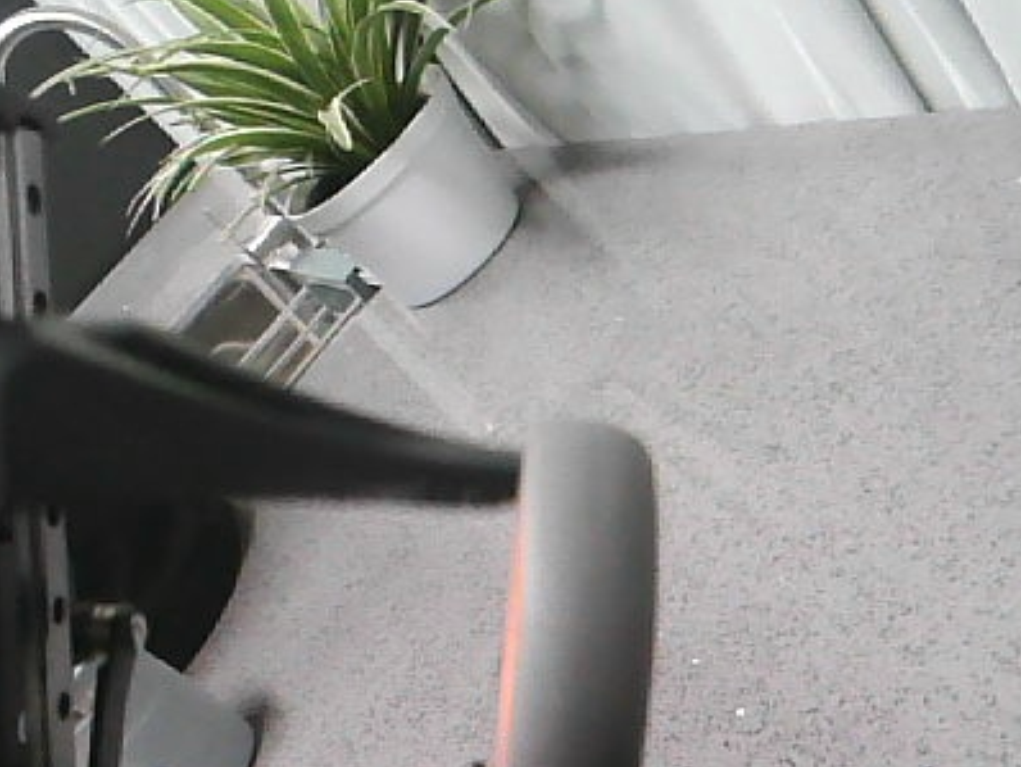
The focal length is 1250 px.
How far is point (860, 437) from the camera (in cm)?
61.6
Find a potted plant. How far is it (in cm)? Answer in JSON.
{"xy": [357, 93], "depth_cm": 100.8}
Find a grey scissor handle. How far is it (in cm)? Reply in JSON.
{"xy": [575, 629], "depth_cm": 9.4}
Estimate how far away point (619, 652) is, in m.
0.094
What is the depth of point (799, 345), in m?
0.708
